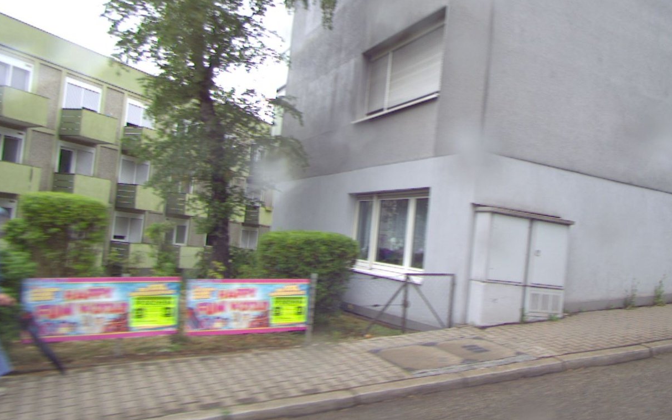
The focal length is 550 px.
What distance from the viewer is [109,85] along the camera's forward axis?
2736cm

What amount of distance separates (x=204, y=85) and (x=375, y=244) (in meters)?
4.71

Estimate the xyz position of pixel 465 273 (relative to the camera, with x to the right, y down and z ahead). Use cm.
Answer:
(181, 86, 746)

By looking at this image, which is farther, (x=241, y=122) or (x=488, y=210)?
(x=241, y=122)

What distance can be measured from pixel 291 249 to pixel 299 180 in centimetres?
640

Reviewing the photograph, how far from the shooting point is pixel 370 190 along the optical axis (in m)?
10.4

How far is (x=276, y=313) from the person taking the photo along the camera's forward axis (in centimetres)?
649

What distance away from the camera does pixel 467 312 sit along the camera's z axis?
7299 mm

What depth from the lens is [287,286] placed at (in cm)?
651

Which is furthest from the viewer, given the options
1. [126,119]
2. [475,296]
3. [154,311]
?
[126,119]

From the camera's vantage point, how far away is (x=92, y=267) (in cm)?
718

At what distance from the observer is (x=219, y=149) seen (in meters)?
11.8

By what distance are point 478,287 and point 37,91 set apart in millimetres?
23200

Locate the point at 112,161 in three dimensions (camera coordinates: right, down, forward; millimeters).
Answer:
(-10851, -2256, 27735)

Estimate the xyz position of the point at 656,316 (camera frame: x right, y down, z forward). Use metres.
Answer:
(4.94, 1.58, 7.99)

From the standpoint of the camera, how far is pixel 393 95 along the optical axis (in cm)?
1011

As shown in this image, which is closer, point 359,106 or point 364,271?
point 364,271

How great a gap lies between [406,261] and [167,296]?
438 cm

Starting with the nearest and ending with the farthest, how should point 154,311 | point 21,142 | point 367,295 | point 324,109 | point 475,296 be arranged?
point 154,311 → point 475,296 → point 367,295 → point 324,109 → point 21,142

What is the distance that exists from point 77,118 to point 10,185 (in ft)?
13.1

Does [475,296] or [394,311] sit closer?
[475,296]

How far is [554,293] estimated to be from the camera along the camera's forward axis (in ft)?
25.5

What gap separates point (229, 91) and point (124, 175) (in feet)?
55.7
